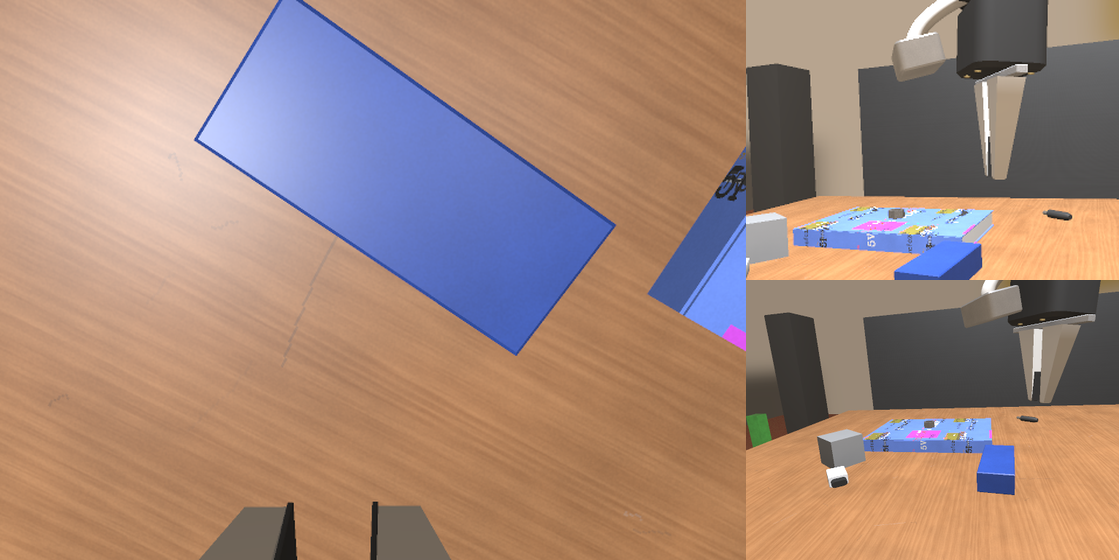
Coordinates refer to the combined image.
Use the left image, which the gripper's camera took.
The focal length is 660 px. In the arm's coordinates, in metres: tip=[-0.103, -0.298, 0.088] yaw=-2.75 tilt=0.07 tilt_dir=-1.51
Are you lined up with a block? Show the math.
Block: pixel (401, 175)
Going straight down, the gripper lands at: (352, 344)
Gap right in the image ~ 0.013 m
Gap up in the image ~ 0.048 m
Image right, in the arm's axes = (cos(yaw), sin(yaw)) = (cos(-2.75), sin(-2.75)) = (-0.924, -0.382)
Image up, in the arm's axes = (-sin(yaw), cos(yaw)) = (0.382, -0.924)
Move = gap right * image right + gap up * image up = 0.013 * (-0.924, -0.382) + 0.048 * (0.382, -0.924) = (0.006, -0.049) m
New position = tip + move = (-0.103, -0.298) + (0.006, -0.049) = (-0.097, -0.347) m
Distance to move = sqrt(0.006**2 + (-0.049)**2) = 0.049 m
Lined up (within 0.02 m)? 0.049 >= 0.02, so no
